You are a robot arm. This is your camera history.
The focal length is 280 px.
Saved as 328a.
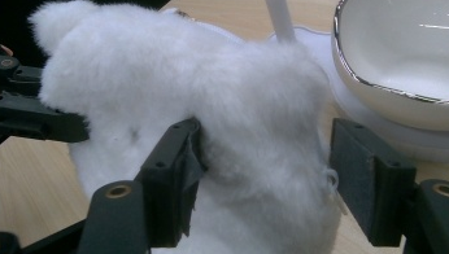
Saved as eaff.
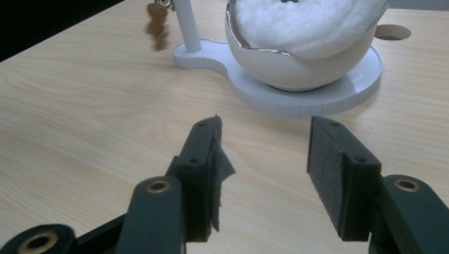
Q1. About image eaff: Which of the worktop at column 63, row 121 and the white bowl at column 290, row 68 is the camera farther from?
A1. worktop

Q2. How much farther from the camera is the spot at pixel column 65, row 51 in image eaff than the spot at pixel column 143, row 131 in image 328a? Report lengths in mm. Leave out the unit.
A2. 340

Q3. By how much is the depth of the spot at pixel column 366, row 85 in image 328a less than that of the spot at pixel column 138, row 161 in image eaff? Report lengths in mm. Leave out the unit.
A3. 85

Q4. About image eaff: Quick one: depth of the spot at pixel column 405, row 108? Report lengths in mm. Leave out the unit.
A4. 247

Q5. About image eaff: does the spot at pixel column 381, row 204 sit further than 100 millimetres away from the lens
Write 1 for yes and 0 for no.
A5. 0

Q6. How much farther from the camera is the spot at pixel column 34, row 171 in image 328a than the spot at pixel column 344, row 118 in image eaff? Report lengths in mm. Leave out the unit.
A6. 102

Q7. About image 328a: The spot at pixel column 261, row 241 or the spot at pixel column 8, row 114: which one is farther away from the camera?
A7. spot at pixel column 8, row 114

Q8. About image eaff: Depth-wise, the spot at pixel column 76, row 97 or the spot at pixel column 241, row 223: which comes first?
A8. spot at pixel column 241, row 223

